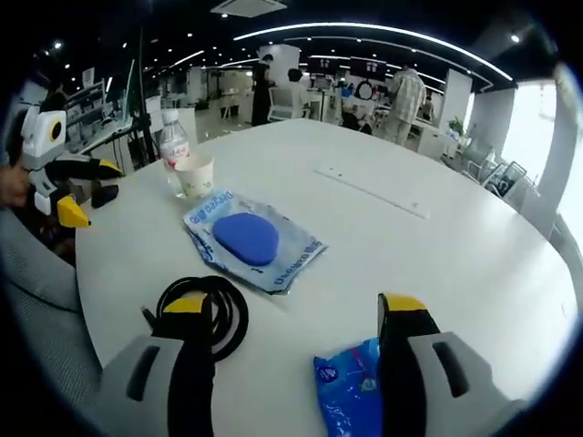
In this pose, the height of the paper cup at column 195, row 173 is 8.2 cm.
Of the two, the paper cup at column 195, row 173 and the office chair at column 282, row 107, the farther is the office chair.
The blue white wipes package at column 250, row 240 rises 2.2 cm from the table.
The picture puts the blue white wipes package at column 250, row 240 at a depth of 26.2 cm.
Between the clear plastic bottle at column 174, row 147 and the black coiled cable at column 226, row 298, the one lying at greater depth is the clear plastic bottle.
